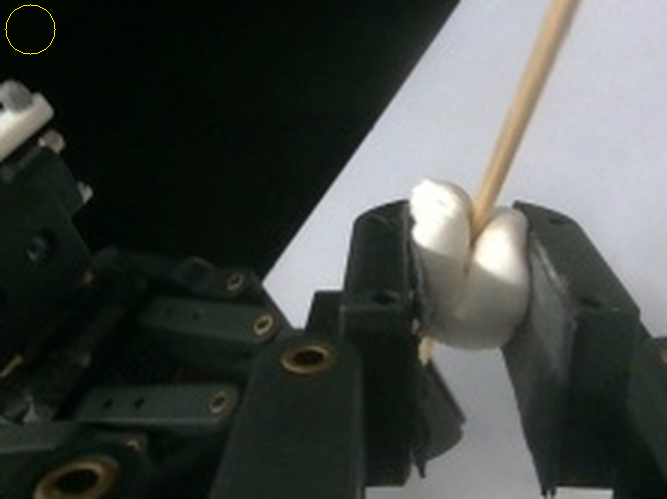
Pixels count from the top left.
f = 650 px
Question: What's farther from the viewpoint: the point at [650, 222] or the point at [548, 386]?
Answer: point at [650, 222]

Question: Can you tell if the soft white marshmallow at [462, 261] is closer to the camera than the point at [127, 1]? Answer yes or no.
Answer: yes

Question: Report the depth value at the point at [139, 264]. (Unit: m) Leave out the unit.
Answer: 0.188

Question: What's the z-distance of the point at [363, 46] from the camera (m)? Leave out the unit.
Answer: 1.011

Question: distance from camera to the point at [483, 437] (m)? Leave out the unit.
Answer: 0.257

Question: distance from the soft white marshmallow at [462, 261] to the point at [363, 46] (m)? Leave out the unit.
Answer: 0.972

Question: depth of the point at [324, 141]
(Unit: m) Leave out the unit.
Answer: 1.056

